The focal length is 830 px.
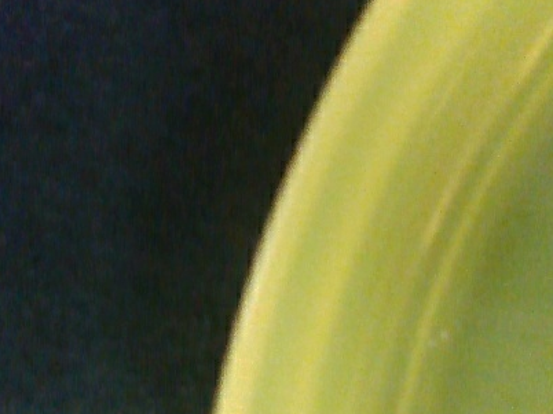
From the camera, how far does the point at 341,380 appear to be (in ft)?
0.221

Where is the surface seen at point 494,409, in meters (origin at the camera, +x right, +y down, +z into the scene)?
(0.019, 0.018, 0.073)

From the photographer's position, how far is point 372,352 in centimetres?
7.0

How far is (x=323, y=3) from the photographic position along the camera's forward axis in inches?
2.98

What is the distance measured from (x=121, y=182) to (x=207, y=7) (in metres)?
0.017

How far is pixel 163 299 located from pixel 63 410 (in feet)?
0.044

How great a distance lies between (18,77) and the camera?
0.075 metres

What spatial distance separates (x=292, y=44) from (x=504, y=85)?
0.019 metres

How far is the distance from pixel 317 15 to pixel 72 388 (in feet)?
0.131

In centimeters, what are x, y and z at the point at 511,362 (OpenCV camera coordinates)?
(2.1, 1.4, 7.3)

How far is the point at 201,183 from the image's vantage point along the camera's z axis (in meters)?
0.075

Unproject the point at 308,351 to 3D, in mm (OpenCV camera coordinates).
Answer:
(2, 11, 63)

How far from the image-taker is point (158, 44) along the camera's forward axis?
7.5 centimetres

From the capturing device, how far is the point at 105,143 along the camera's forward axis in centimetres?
7.5

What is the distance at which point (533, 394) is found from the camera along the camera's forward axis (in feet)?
0.240

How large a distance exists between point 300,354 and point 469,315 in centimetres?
1.9

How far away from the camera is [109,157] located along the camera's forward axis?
7.5 cm
